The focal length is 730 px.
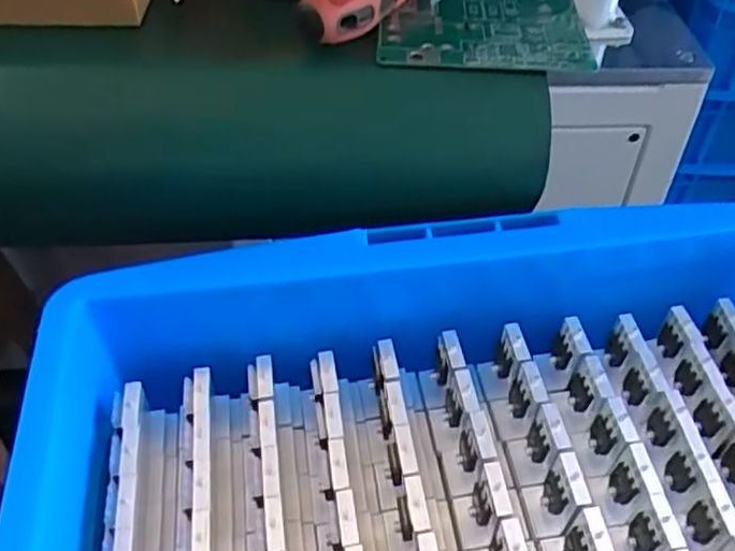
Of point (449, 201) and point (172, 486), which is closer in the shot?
point (172, 486)

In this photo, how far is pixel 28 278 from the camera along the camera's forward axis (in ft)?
3.190

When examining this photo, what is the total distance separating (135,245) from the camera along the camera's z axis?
0.433m

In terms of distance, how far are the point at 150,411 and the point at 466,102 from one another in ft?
0.762

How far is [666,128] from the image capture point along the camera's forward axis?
635 millimetres

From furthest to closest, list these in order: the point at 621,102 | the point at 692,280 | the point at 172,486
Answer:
the point at 621,102 → the point at 692,280 → the point at 172,486

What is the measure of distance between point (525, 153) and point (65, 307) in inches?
9.77

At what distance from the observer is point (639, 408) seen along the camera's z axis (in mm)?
386

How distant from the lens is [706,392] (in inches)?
14.90

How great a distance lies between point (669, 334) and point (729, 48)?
523 millimetres

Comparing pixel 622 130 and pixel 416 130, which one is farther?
pixel 622 130

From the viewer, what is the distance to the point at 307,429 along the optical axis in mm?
393

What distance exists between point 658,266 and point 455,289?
118 mm

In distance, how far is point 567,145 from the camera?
0.642m

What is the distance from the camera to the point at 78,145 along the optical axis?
41.0 cm

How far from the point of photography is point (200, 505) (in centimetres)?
33.1

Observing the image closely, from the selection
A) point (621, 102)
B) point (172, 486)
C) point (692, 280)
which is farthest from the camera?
point (621, 102)

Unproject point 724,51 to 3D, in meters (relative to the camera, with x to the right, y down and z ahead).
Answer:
(0.397, -0.249, 0.783)

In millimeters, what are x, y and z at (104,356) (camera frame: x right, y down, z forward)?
(-129, 39, 374)

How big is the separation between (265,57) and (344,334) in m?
0.164

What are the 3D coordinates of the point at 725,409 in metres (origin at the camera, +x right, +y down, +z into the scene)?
(0.182, 0.068, 0.368)

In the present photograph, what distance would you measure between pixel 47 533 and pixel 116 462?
0.039 m

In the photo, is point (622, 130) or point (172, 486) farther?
point (622, 130)
